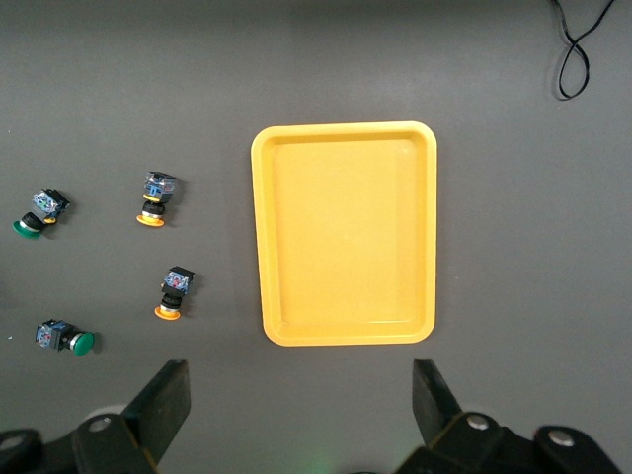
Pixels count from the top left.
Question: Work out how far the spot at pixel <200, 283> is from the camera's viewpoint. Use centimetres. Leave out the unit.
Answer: 62.1

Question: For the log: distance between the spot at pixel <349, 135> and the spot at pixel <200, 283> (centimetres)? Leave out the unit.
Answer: 33.1

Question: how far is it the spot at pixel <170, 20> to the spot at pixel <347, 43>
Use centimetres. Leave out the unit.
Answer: 26.0

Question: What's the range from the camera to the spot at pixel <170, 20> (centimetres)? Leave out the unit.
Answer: 55.2

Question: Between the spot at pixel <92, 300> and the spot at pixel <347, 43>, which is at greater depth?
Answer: spot at pixel <92, 300>

